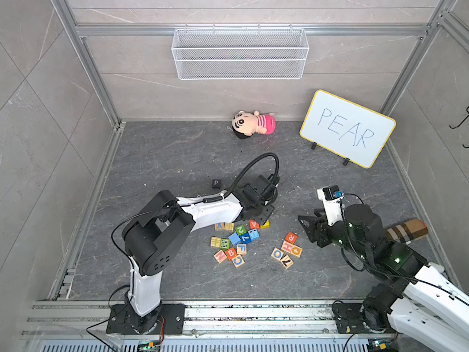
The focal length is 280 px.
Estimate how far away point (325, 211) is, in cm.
68.4
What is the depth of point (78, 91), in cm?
101.2
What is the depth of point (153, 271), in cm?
49.4
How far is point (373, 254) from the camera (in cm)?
57.3
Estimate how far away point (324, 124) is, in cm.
107.9
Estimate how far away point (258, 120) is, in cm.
114.3
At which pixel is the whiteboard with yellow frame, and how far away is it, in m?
(358, 133), 1.025 m
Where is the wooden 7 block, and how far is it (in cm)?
(286, 261), 83.7 cm
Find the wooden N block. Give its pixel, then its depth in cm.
(221, 256), 84.9 cm
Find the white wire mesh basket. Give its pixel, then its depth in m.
(276, 57), 0.955 m
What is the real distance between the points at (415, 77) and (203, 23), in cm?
82.3
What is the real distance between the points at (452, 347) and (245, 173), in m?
0.53
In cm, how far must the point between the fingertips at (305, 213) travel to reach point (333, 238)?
12.0
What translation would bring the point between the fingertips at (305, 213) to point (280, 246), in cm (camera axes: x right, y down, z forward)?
-5.7, 12.6, 9.5
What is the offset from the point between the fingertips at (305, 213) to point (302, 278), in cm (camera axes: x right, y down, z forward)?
0.0, 20.3, 4.3
